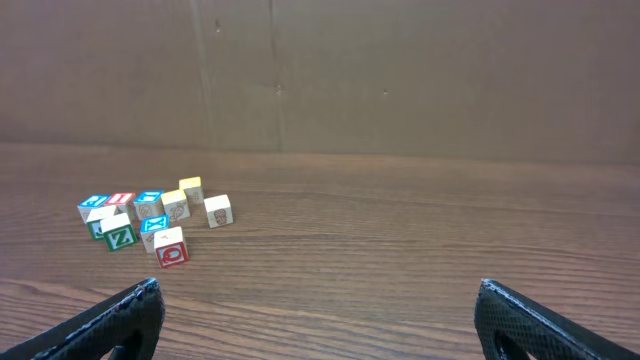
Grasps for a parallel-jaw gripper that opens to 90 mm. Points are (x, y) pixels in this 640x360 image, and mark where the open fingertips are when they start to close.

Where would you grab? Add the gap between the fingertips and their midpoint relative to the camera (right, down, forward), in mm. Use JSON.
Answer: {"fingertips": [[143, 257], [188, 234]], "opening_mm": 55, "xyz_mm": [-178, 80, 384]}

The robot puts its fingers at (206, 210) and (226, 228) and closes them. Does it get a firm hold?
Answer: Yes

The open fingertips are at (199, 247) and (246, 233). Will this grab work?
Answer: No

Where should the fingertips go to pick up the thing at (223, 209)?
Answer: [[200, 222], [238, 212]]

